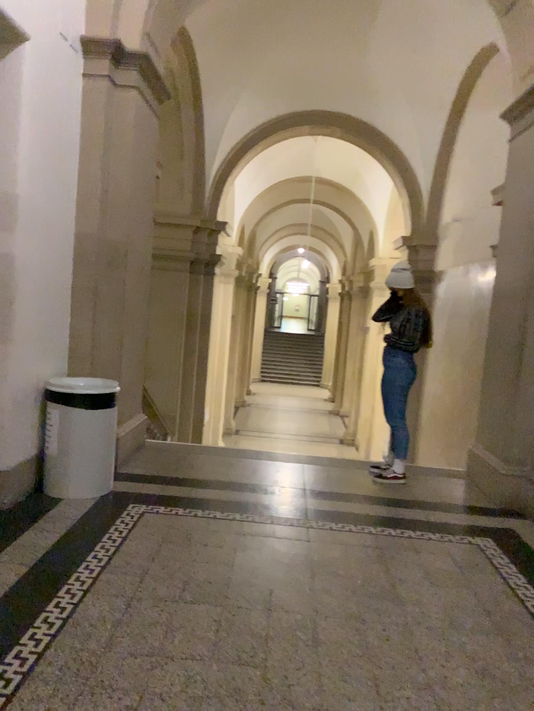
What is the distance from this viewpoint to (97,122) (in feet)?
13.5

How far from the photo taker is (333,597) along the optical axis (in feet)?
8.84

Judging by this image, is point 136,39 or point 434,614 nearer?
point 434,614

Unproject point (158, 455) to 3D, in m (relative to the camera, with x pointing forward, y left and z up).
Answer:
(4.75, 0.87, -0.87)

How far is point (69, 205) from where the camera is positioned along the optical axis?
4.06 metres

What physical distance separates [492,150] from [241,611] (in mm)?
4138

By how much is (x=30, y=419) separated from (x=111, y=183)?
1.77m

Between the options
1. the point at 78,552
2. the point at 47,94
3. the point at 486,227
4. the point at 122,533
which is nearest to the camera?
the point at 78,552

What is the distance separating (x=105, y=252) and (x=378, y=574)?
285 centimetres

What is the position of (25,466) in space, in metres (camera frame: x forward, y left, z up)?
(3.73, 1.53, -0.76)

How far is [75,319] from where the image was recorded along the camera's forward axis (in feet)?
13.8

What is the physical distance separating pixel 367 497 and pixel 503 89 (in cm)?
342

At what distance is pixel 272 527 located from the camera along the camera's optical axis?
347cm

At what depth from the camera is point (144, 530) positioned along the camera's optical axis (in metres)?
3.28

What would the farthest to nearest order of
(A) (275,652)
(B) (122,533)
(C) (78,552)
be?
1. (B) (122,533)
2. (C) (78,552)
3. (A) (275,652)

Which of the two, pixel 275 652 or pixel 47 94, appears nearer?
pixel 275 652

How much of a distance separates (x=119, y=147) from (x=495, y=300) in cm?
308

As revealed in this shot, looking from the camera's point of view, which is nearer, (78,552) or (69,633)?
(69,633)

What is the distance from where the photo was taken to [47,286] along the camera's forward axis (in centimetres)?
382

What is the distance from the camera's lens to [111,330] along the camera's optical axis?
4379mm

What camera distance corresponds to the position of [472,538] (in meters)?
3.55

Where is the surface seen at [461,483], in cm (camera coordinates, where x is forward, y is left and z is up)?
(466, -155, -107)

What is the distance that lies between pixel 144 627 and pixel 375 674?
905 mm
